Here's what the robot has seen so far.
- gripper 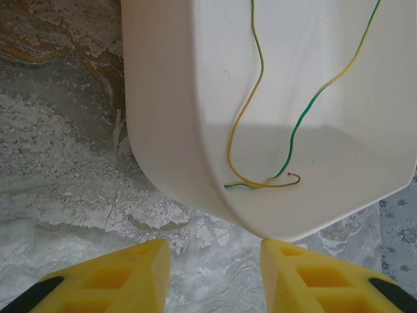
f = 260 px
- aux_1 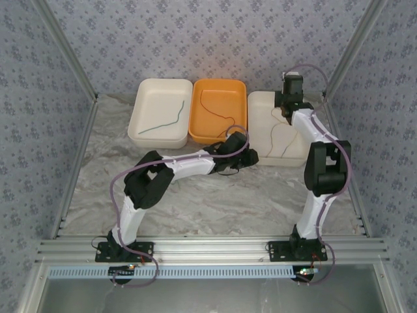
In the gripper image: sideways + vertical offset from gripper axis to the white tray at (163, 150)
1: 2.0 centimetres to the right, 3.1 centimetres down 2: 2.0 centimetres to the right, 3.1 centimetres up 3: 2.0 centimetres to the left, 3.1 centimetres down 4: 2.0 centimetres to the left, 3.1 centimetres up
4
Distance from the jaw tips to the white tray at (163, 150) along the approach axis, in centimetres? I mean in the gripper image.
2.3 centimetres
